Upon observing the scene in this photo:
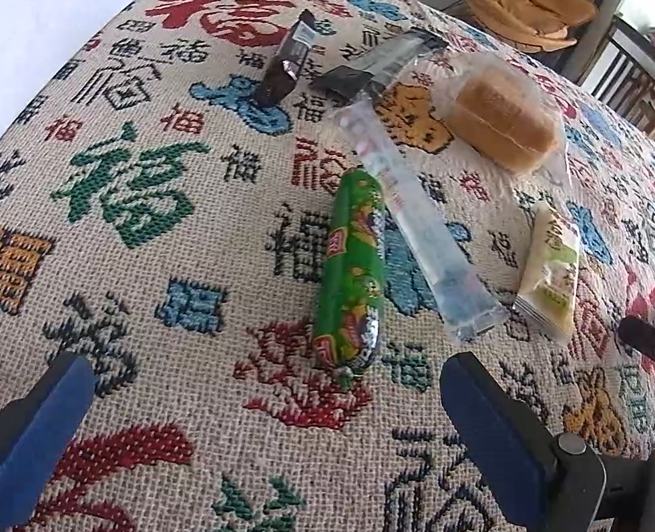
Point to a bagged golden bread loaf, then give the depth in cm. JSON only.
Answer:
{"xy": [503, 121], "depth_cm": 23.9}

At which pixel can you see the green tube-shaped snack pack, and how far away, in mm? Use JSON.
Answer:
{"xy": [350, 276], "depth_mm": 145}

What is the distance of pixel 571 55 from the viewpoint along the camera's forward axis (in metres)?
1.964

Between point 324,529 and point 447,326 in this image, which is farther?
point 447,326

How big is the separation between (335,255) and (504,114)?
16.8 centimetres

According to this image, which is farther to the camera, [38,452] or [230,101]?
[230,101]

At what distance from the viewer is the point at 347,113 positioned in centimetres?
21.8

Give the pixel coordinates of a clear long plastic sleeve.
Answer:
(412, 217)

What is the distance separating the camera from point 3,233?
0.123 m

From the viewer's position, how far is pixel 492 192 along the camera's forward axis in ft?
0.810

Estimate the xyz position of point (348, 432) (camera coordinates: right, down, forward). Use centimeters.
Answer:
(0.8, 5.7, 13.4)

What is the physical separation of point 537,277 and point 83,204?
0.706 feet

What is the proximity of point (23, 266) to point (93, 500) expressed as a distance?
0.087 meters

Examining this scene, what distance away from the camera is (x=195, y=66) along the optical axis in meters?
0.220

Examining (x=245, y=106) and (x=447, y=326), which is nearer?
(x=447, y=326)

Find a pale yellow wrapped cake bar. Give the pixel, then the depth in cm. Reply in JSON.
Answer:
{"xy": [550, 276], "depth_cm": 19.6}

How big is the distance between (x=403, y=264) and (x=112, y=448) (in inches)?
5.50

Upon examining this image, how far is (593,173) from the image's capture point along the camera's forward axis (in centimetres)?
34.7

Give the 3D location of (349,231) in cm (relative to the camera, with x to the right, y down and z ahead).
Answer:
(0.9, -1.3, 16.0)

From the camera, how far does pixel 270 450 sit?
0.121 m

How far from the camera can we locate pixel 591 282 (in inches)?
9.19
